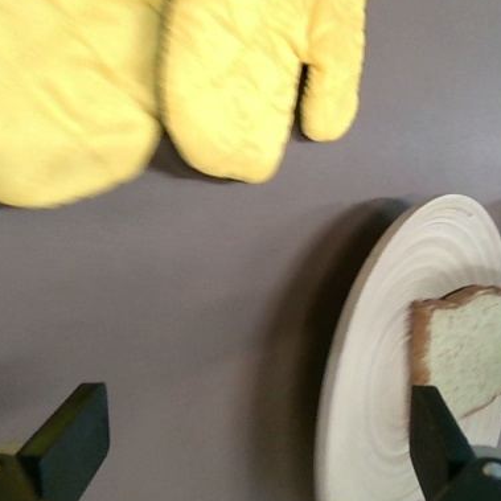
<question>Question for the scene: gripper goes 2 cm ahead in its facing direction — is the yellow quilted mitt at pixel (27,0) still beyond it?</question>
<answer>yes</answer>
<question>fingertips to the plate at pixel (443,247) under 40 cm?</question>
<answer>yes</answer>
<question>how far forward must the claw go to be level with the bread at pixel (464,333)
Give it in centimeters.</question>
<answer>25.8 cm</answer>
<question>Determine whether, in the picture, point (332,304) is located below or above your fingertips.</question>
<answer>above</answer>
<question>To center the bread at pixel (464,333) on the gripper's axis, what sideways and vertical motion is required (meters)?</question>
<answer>0.155 m to the right, 0.054 m down</answer>
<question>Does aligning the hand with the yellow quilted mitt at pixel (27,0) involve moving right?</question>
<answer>no</answer>
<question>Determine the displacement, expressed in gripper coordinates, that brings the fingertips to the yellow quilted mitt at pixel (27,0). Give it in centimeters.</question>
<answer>8.6 cm to the left, 14.0 cm up, 3.3 cm forward</answer>
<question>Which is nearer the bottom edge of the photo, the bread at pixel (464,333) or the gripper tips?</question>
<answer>the gripper tips</answer>
